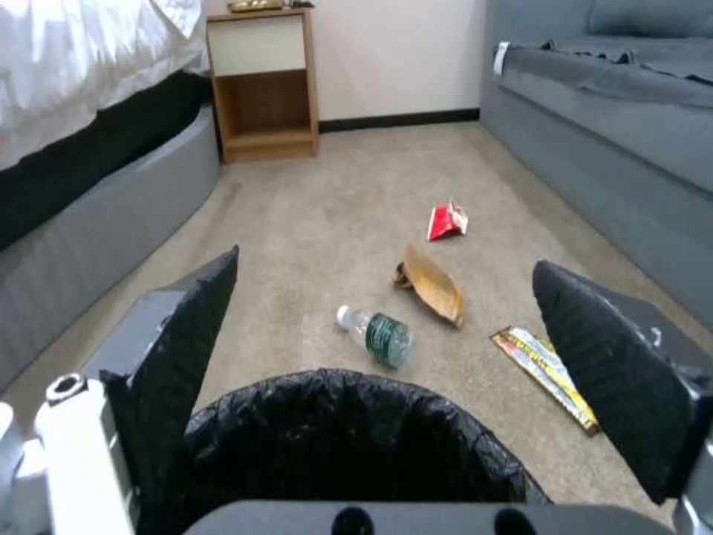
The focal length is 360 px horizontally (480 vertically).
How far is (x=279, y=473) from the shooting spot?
0.789ft

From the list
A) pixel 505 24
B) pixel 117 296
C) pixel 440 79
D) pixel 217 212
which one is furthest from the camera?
pixel 440 79

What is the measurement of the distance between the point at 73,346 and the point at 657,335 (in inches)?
35.60

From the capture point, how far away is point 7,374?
0.64 metres

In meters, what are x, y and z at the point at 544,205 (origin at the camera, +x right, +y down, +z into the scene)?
(0.568, -0.136, 1.091)

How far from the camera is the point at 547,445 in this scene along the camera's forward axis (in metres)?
0.52

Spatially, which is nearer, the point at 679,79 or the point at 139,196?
the point at 679,79

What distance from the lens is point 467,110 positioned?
71.91 inches

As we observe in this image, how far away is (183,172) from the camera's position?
1111mm

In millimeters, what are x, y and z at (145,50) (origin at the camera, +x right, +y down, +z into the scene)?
(-579, -440, 975)

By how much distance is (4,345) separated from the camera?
62.7 cm

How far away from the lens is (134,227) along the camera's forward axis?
3.046 feet

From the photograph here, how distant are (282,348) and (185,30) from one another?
0.89 metres

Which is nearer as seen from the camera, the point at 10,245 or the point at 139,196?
the point at 10,245

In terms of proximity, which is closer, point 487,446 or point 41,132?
point 487,446

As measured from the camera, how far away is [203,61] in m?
1.41

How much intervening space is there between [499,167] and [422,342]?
2.823ft

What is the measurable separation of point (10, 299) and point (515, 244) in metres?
1.07

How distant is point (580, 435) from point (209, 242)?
930 millimetres

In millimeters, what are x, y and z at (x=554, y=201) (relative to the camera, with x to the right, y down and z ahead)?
(605, -146, 1105)

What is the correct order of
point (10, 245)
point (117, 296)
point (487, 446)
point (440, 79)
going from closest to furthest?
point (487, 446)
point (10, 245)
point (117, 296)
point (440, 79)

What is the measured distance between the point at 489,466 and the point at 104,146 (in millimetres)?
996

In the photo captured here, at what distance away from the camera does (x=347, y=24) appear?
5.511ft
